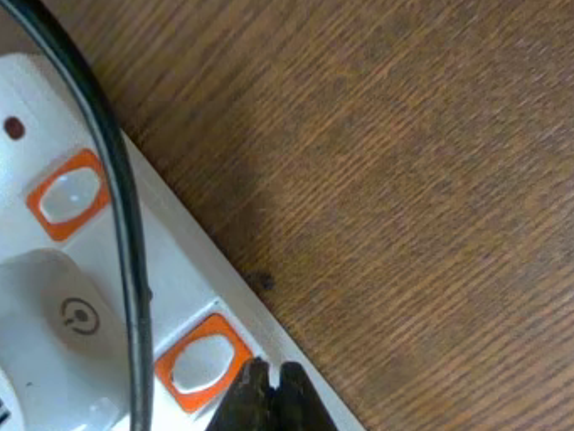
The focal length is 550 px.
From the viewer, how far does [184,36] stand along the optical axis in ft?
0.488

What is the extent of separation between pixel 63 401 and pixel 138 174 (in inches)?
2.36

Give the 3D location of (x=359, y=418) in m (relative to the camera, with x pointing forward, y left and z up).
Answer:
(0.150, -0.019, -0.054)

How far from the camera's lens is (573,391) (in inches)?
5.24

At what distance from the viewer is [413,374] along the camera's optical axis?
14.4cm

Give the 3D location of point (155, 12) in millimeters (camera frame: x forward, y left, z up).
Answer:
(150, 37, 57)

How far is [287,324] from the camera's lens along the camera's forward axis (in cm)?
15.2

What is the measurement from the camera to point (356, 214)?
142mm

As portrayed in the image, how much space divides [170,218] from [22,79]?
5.4 cm

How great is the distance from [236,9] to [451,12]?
2.18 inches

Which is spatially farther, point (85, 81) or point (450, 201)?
point (450, 201)

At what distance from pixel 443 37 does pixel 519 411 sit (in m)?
0.093

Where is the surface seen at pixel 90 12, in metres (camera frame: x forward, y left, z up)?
(0.156, 0.058, 0.060)

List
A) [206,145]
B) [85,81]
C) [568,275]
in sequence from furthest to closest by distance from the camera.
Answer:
[206,145] → [568,275] → [85,81]

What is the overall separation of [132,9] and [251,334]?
96 mm

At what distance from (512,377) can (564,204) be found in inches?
1.74

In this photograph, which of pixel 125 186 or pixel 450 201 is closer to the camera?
pixel 125 186

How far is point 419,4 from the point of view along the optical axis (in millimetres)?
130

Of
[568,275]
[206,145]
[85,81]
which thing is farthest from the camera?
[206,145]

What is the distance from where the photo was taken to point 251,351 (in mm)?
135

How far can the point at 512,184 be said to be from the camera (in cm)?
13.0

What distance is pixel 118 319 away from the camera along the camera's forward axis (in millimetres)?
129

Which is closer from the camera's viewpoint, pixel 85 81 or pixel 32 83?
pixel 85 81
